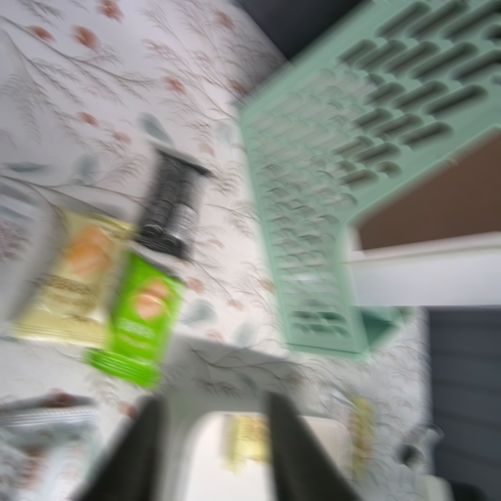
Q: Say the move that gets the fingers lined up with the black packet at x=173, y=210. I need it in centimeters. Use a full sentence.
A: In the wrist camera view, aligning the jaws with the black packet at x=173, y=210 takes a move of 3.1 centimeters to the left and 1.1 centimeters up.
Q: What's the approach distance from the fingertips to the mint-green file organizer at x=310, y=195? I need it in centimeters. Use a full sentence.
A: In the gripper's forward direction, the gap from the tips to the mint-green file organizer at x=310, y=195 measures 19.7 centimeters.
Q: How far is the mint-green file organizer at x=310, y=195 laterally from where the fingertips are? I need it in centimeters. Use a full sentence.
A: With respect to the gripper tips, the lateral displacement of the mint-green file organizer at x=310, y=195 is 9.4 centimeters to the right.
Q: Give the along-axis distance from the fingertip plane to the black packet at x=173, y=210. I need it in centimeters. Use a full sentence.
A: The approach depth from the fingertips to the black packet at x=173, y=210 is about 16.0 centimeters.
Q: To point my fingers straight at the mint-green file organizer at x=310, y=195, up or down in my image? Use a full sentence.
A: To aim directly at the mint-green file organizer at x=310, y=195, the end effector must shift, in its own camera frame, up.
